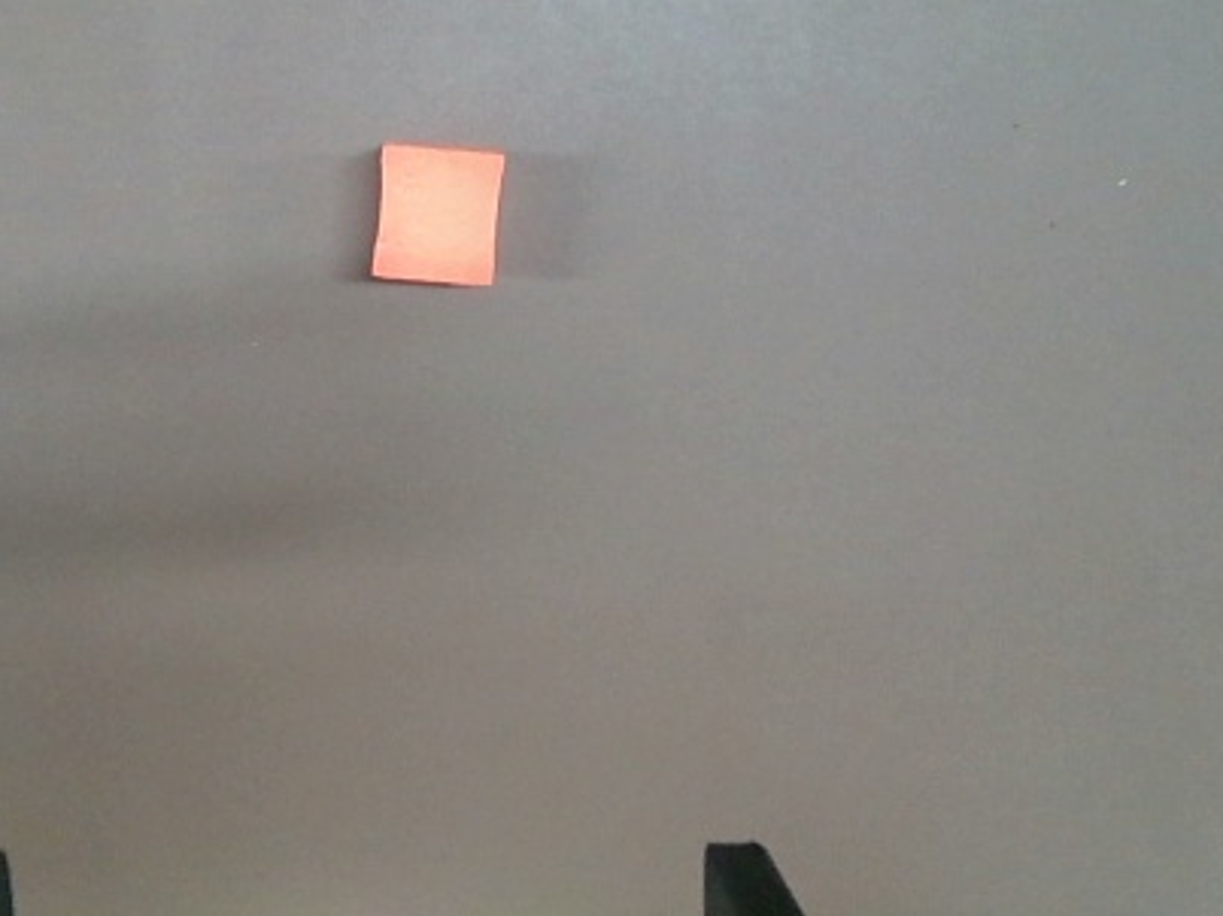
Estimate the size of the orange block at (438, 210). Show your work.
Actual span ≈ 6.2 cm
Endpoints: (433, 280), (443, 150)
Apparent span = √((443 − 433)² + (280 − 150)²) = 130 px
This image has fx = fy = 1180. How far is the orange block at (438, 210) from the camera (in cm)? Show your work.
Depth = focal length × actual span ÷ apparent span = 1180 × 6.2 ÷ 130 = 56.3 cm
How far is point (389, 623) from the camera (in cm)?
68.4
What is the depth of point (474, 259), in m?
0.569
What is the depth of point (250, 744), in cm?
70.5
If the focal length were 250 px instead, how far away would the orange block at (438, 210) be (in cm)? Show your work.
Depth = focal length × actual span ÷ apparent span = 250 × 6.2 ÷ 130 = 11.9 cm
